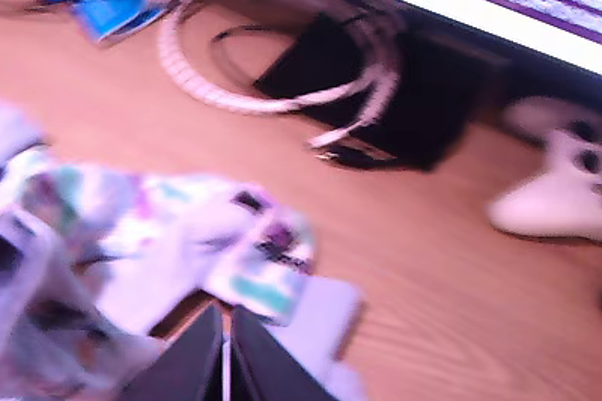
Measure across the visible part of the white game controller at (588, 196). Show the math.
Real size ≈ 7.7 cm
Opposite edges: (585, 237), (593, 142)
Apparent size = sqrt((593 - 585)^2 + (237 - 142)^2) = 95 px
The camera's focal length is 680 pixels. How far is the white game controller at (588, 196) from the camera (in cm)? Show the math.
Distance = focal length * real size / apparent size = 680 * 7.7 / 95 = 55.1 cm
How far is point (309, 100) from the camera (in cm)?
60.5
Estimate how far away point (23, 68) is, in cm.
64.1
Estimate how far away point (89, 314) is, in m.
0.304
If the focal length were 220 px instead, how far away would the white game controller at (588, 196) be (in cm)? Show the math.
Distance = focal length * real size / apparent size = 220 * 7.7 / 95 = 17.8 cm
